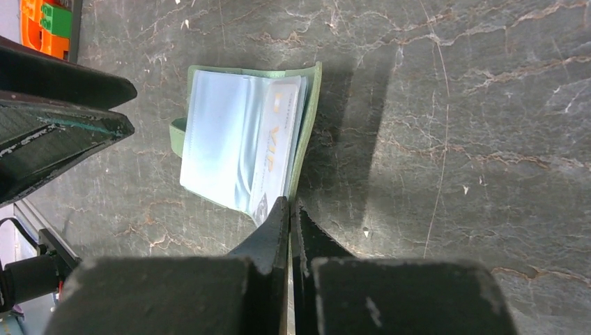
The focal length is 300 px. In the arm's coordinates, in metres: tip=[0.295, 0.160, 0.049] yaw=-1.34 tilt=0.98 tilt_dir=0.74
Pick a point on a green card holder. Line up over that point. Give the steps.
Green card holder: at (313, 72)
Going straight down, the gripper lands at: (331, 192)
Offset right in the image ≈ -0.002 m
Offset up in the image ≈ 0.067 m
Image right, in the arm's axes = (cos(yaw), sin(yaw)) = (cos(-1.34), sin(-1.34)) = (0.229, -0.973)
Image up, in the arm's axes = (-sin(yaw), cos(yaw)) = (0.973, 0.229)
Move = offset right × image right + offset up × image up = -0.002 × (0.229, -0.973) + 0.067 × (0.973, 0.229) = (0.065, 0.017) m
New position = tip + move = (0.295, 0.160) + (0.065, 0.017) = (0.360, 0.177) m
Length of the move = √(0.065² + 0.017²) = 0.067 m
Already lined up (within 0.02 m)? 0.067 ≥ 0.02, so no
